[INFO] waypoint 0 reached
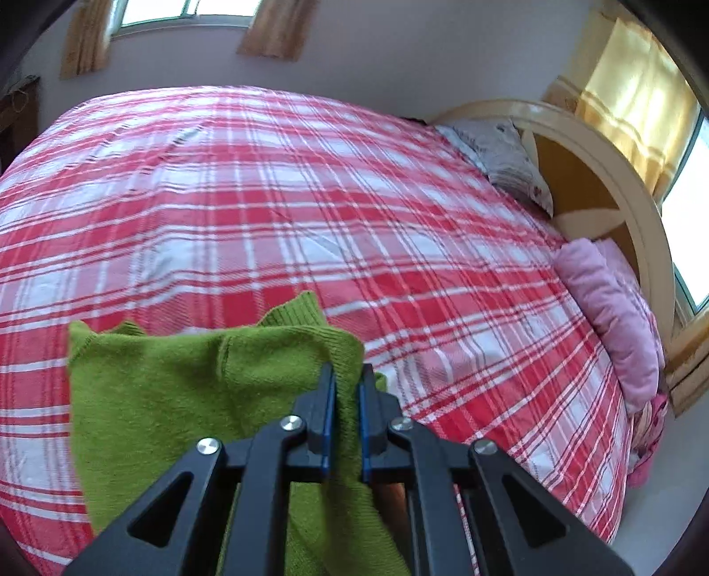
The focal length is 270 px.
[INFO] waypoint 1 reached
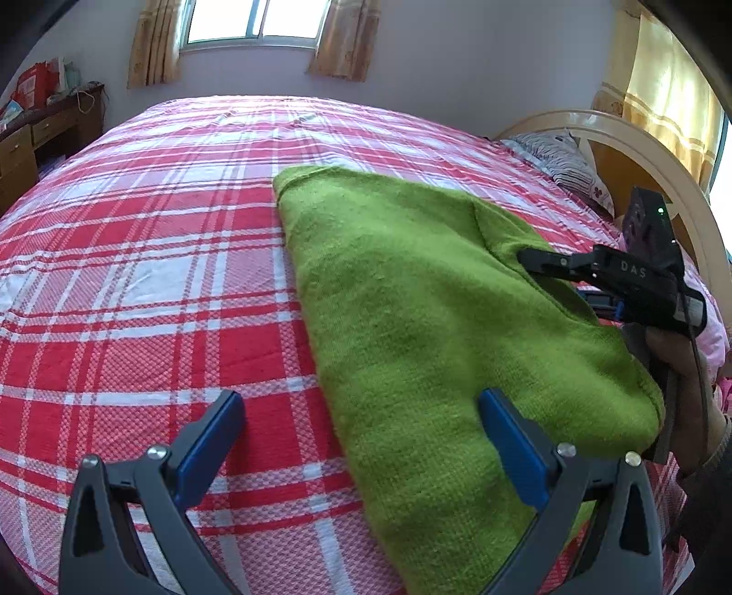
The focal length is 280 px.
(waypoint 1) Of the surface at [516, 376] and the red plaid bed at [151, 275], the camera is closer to the surface at [516, 376].
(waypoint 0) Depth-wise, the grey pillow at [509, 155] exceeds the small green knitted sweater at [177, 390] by 0.701 metres.
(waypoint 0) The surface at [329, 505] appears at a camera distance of 0.089 metres.
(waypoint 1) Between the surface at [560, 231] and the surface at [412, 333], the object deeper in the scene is the surface at [560, 231].
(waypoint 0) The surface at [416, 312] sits 0.289 metres from the camera.
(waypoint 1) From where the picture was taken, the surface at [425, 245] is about 0.151 metres away.
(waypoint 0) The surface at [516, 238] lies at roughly 0.587 metres from the camera.
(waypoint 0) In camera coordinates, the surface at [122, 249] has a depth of 0.205 metres.
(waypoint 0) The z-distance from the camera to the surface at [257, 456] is 0.063 metres.
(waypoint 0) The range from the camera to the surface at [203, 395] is 0.150 metres.
